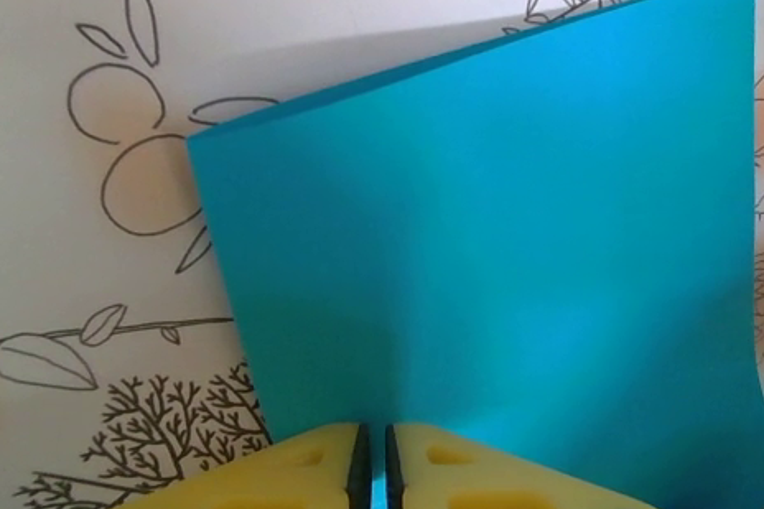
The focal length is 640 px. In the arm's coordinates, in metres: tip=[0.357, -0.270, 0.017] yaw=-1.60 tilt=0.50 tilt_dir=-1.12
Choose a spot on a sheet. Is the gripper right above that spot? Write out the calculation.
Sheet: at (526, 262)
Spot straight below the gripper: (373, 446)
Offset right in the picture ~ 0.025 m
Offset up in the picture ~ 0.025 m
Picture right, in the arm's axes = (cos(yaw), sin(yaw)) = (cos(-1.60), sin(-1.60)) = (-0.029, -1.000)
Picture up, in the arm's axes = (-sin(yaw), cos(yaw)) = (1.000, -0.029)
Move = offset right * picture right + offset up * picture up = 0.025 * (-0.029, -1.000) + 0.025 * (1.000, -0.029) = (0.024, -0.026) m
New position = tip + move = (0.357, -0.270) + (0.024, -0.026) = (0.381, -0.296) m
Distance to move = sqrt(0.024**2 + (-0.026)**2) = 0.035 m
Lined up (within 0.02 m)? 0.035 >= 0.02, so no
